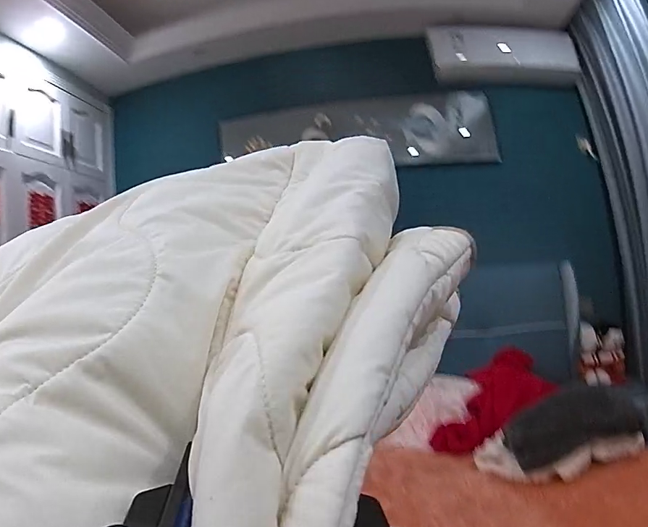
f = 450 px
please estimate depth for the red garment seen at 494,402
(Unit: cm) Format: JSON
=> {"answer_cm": 143}
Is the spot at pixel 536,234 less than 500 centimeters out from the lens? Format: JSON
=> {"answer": true}
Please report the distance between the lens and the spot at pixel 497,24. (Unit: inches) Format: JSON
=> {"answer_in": 81}
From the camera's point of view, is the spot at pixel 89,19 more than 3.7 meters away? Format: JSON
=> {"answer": false}
